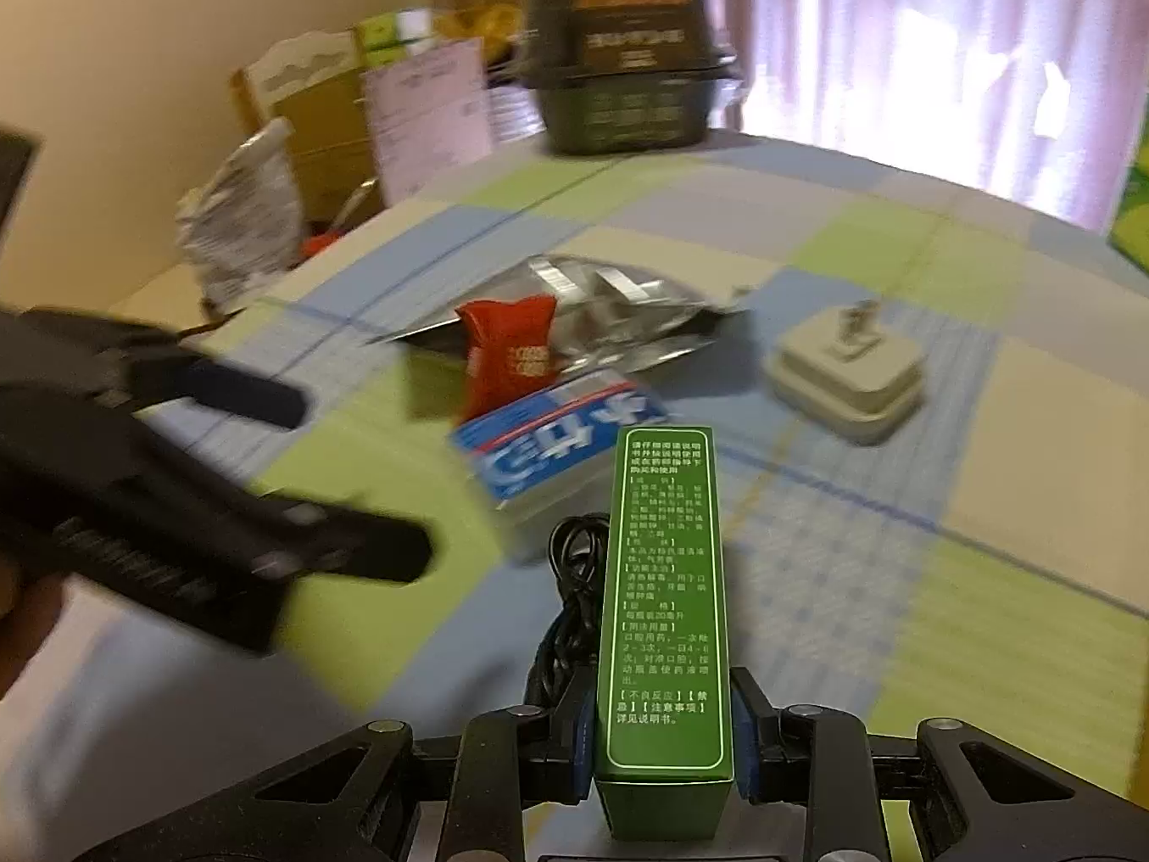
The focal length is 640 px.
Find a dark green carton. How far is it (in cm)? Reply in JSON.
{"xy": [666, 761], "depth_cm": 9.7}
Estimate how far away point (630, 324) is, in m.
0.280
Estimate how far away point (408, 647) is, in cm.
21.2
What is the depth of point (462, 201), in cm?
47.1
